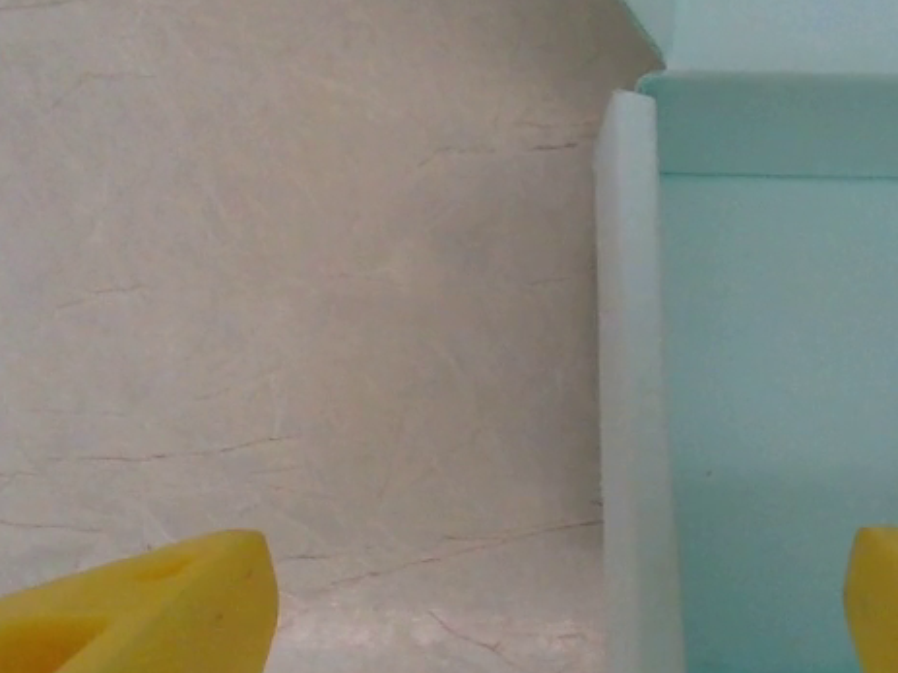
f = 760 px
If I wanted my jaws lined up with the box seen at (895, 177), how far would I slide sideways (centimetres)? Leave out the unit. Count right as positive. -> 7.2
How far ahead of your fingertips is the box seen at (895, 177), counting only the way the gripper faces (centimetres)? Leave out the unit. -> 8.6
